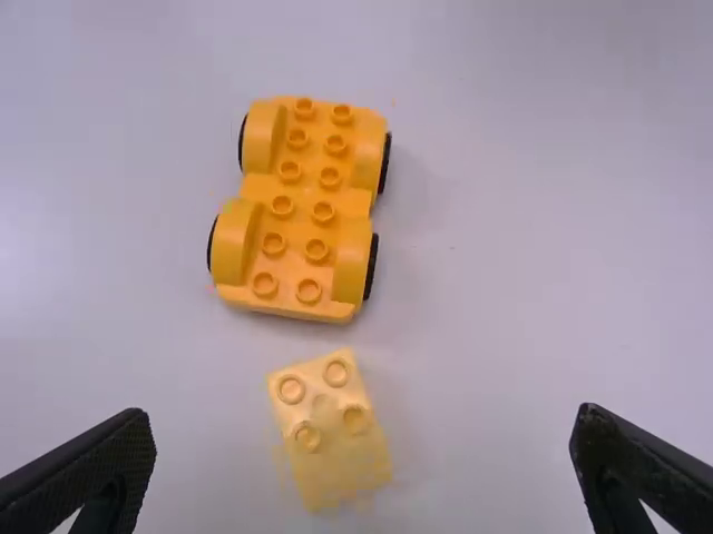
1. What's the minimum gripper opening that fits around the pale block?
3 centimeters
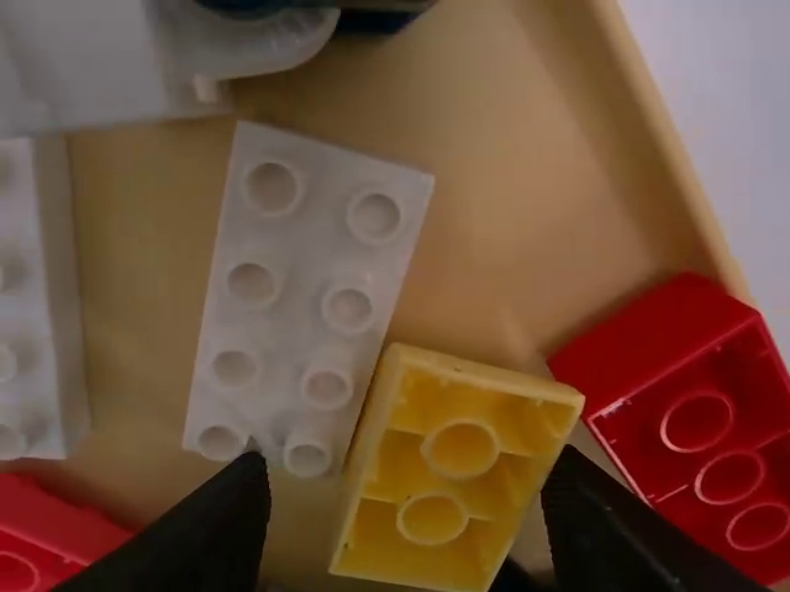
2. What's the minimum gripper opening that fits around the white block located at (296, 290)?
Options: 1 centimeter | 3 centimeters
3 centimeters
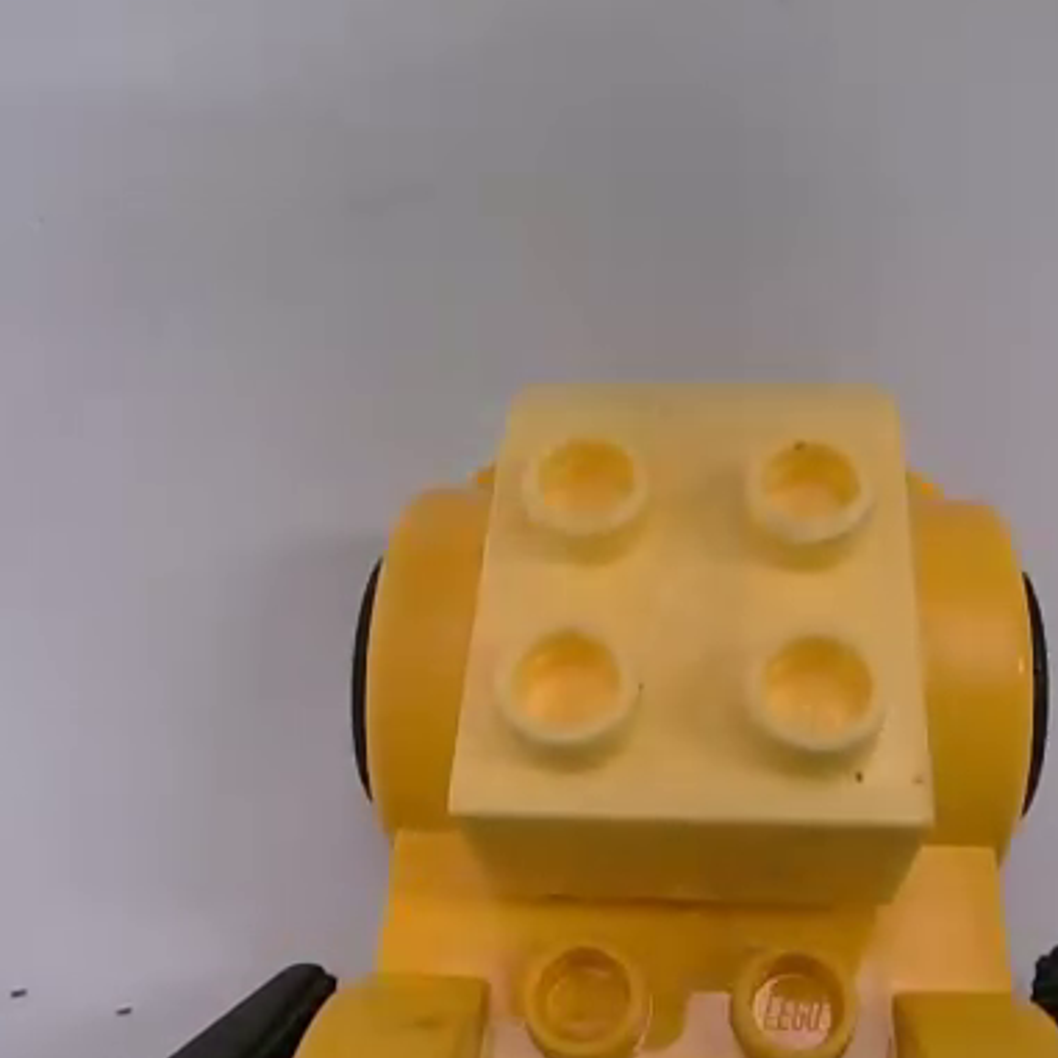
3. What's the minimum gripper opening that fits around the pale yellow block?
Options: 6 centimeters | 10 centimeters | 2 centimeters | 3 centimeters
3 centimeters
